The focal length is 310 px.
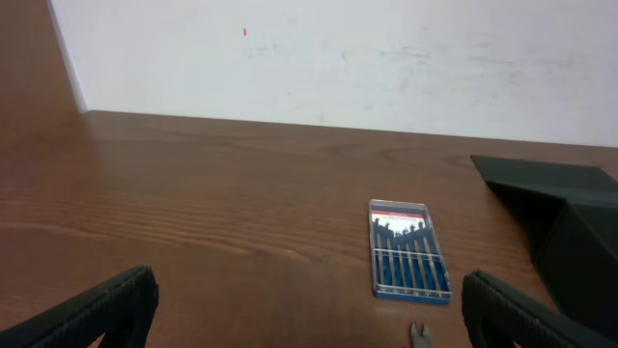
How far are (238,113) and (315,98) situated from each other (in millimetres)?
161

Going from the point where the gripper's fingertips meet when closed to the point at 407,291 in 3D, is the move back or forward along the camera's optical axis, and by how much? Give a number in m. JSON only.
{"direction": "forward", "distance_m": 0.186}

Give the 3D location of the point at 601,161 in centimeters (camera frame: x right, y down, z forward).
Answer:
(47.6, -2.1, 51.1)

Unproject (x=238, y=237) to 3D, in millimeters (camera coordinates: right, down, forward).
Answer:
(-83, 70, 351)

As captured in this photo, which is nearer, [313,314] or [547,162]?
[313,314]

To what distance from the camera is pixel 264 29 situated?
1.753 feet

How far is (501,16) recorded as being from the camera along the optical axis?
47.6cm

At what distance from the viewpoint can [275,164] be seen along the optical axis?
0.489 meters

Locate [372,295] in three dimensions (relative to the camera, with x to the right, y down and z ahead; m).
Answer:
(0.055, 0.111, 0.288)

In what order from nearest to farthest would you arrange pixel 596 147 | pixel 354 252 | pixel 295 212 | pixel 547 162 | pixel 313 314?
pixel 313 314, pixel 354 252, pixel 295 212, pixel 547 162, pixel 596 147

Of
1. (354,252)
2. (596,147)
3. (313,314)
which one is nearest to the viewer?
(313,314)

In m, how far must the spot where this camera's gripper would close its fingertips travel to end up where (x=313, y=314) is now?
0.195

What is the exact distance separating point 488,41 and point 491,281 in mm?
532

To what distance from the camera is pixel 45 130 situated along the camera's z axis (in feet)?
1.931

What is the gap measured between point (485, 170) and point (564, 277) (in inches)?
9.16

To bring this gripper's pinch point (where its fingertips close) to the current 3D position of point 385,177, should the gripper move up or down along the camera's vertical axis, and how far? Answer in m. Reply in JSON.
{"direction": "up", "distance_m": 0.030}

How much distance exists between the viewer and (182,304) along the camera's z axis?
276mm

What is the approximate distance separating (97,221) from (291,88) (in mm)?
373

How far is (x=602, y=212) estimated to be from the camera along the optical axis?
266mm

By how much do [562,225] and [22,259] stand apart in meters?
0.524

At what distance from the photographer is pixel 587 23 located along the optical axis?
46.7 cm

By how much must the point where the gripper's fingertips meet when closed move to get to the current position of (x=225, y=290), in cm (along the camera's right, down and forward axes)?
(-7.9, 7.3, 19.4)

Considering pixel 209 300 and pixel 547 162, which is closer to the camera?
pixel 209 300

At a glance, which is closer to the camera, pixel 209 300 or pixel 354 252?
pixel 209 300

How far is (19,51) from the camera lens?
0.533 meters

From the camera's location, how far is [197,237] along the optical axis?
35.0cm

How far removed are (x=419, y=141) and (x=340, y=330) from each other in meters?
0.402
